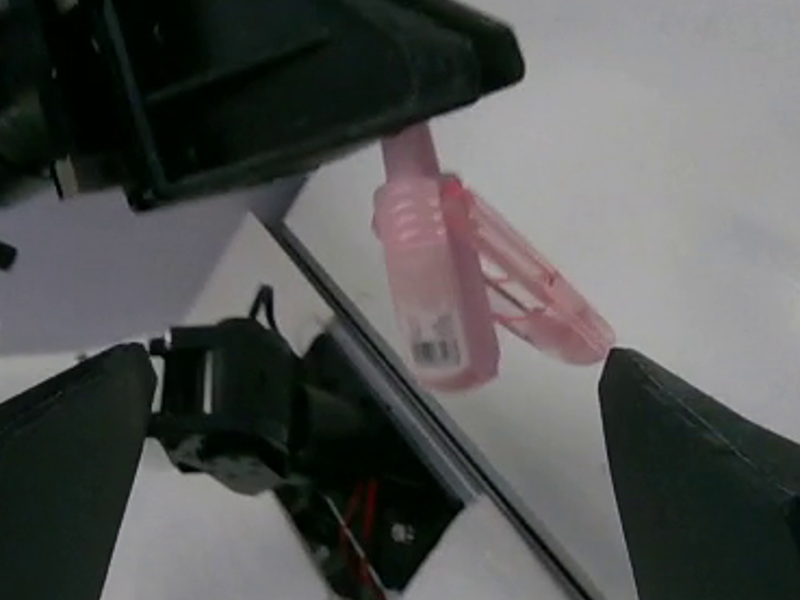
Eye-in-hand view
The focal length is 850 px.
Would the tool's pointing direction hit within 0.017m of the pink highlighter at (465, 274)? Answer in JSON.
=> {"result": false}
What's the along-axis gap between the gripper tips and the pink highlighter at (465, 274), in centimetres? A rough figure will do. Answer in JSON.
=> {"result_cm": 4}
